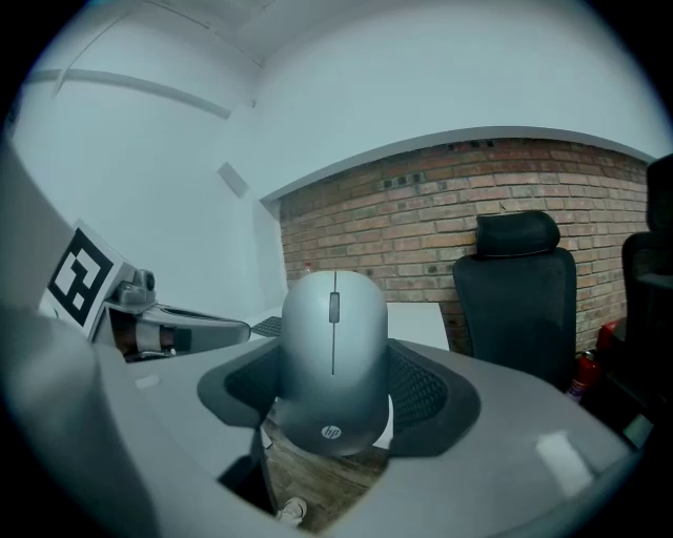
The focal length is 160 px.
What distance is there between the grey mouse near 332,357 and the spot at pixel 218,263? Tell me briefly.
They're about 960 mm apart.
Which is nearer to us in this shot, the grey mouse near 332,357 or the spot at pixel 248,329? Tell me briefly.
I'd say the grey mouse near 332,357.
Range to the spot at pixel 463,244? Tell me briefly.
Roughly 543 mm.
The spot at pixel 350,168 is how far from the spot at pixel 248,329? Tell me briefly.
Estimated: 846 mm.
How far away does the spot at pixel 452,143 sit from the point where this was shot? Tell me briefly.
Roughly 499 mm from the viewpoint.
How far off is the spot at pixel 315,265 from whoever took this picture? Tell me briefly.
913 mm from the camera.
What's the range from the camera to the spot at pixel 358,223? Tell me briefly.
Its depth is about 765 mm.
